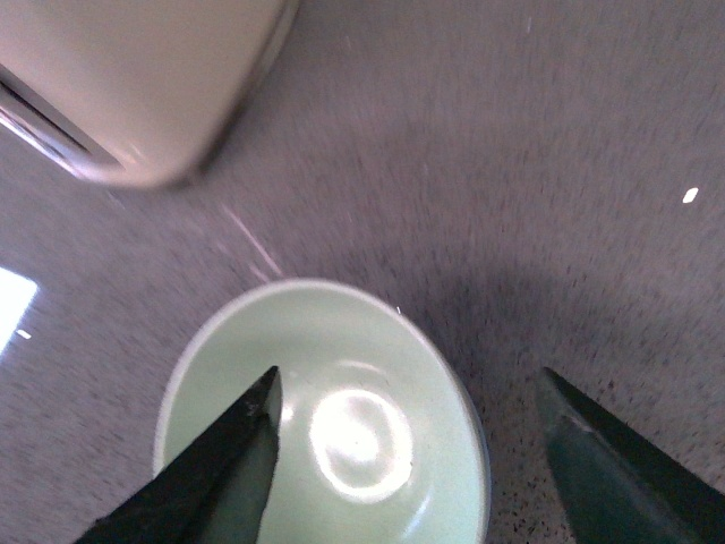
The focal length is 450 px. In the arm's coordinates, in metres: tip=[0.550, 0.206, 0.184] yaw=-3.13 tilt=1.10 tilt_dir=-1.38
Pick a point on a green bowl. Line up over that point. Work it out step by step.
Green bowl: pixel (383, 461)
Going straight down, the gripper lands at: (474, 470)
Gap right in the picture ≈ -0.038 m
Gap up in the picture ≈ 0.001 m
Picture right, in the arm's axes = (cos(yaw), sin(yaw)) = (cos(-3.13), sin(-3.13)) = (-1.000, -0.012)
Picture up, in the arm's axes = (-sin(yaw), cos(yaw)) = (0.012, -1.000)
Move = gap right × picture right + gap up × picture up = -0.038 × (-1.000, -0.012) + 0.001 × (0.012, -1.000) = (0.038, -0.001) m
Target = tip + move = (0.550, 0.206) + (0.038, -0.001) = (0.588, 0.205) m
Length of the move = √(0.038² + (-0.001)²) = 0.038 m
Lined up to begin with (within 0.02 m)? 0.038 ≥ 0.02, so no
